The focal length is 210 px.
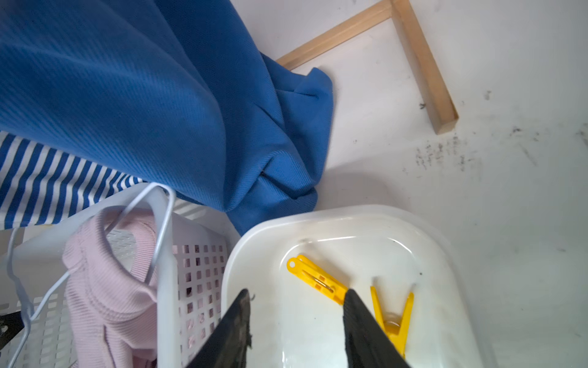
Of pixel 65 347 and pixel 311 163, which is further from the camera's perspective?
pixel 65 347

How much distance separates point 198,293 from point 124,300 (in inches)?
1.93

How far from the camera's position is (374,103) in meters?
0.208

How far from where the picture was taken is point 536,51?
0.535 ft

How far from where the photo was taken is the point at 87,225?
5.40 inches

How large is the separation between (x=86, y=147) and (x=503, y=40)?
29.8 cm

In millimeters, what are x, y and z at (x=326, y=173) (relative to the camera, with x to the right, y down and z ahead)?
(33, -8, 214)

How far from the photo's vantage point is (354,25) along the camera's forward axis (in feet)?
0.733

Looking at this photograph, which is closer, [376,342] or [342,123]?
[376,342]

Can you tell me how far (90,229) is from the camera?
5.28 inches

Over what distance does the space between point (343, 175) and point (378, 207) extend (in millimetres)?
83

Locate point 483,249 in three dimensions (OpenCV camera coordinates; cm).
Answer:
(13.8, 4.6, 15.1)

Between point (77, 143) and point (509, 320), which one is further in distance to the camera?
point (509, 320)

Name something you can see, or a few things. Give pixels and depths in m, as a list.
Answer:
- white tray [442,256]: 0.113 m

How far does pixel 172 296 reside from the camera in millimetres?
132

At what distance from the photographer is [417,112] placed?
0.190m

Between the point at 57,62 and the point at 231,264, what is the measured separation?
136mm

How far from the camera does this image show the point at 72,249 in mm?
138
